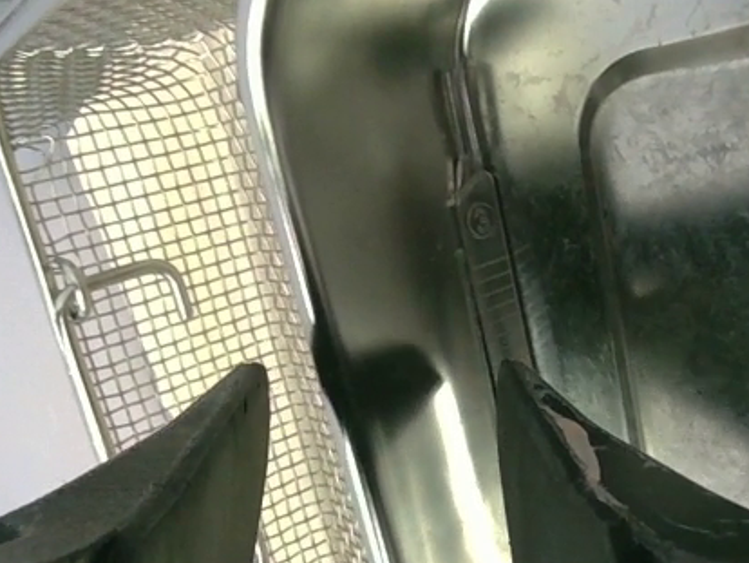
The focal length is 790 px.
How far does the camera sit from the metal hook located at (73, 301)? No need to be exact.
Depth: 22cm.
